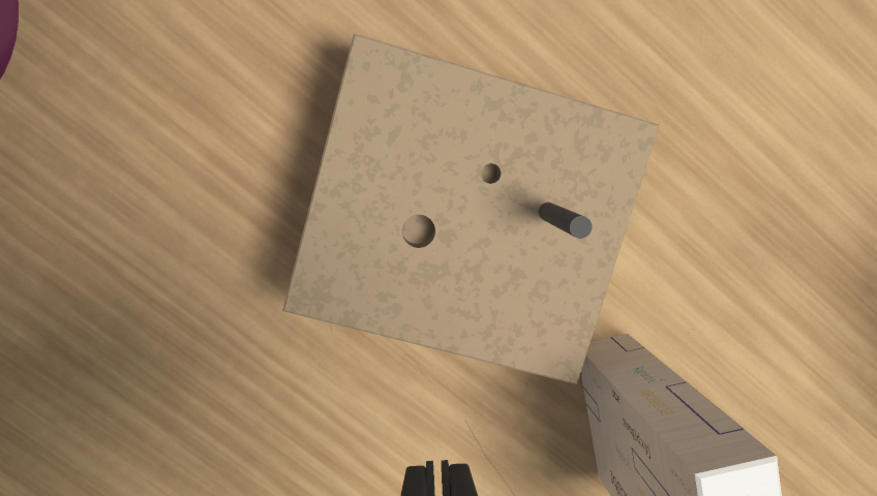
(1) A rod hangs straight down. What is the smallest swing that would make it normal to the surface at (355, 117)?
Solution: 0°
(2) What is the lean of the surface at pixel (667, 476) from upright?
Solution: 0°
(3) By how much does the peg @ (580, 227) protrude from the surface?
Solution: 3 centimetres
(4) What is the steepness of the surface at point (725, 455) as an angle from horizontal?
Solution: 90°
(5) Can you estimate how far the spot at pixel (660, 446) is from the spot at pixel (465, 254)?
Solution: 7 centimetres
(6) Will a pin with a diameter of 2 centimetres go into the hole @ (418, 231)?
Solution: No
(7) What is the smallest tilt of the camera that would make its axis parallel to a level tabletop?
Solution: 80°
